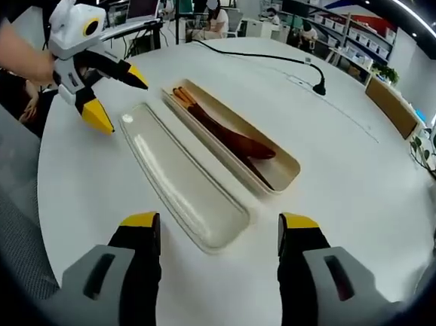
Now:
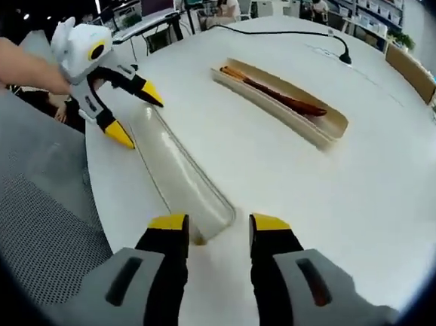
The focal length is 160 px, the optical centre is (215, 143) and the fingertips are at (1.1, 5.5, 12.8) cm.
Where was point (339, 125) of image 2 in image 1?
[291, 170]
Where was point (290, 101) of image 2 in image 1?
[237, 137]
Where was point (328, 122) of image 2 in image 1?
[278, 165]
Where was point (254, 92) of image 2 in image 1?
[194, 123]
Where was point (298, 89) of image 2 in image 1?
[248, 124]
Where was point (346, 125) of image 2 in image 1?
[297, 172]
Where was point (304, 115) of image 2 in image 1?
[245, 158]
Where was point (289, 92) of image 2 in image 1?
[238, 126]
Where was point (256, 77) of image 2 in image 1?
[206, 104]
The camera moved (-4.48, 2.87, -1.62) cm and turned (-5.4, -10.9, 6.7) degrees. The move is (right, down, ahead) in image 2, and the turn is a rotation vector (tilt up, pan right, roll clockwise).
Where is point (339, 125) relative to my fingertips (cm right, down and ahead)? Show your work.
Match in image 1: (291, 170)
Lens distortion: too large to triangulate
Depth by eye ≈ 15.1 cm
Right of the camera ≈ 15.1 cm
Down from the camera ≈ -2.3 cm
Offset = (right, down, depth) - fingertips = (15.1, -2.3, 15.1) - (1.1, 5.5, 12.8) = (14.0, -7.8, 2.3) cm
Is that point where the fingertips would close? no
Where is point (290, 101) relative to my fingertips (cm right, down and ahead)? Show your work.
Match in image 1: (237, 137)
Lens distortion: too large to triangulate
Depth by eye ≈ 19.1 cm
Right of the camera ≈ 9.8 cm
Down from the camera ≈ -5.7 cm
Offset = (right, down, depth) - fingertips = (9.8, -5.7, 19.1) - (1.1, 5.5, 12.8) = (8.7, -11.2, 6.3) cm
Is that point where the fingertips would close? no
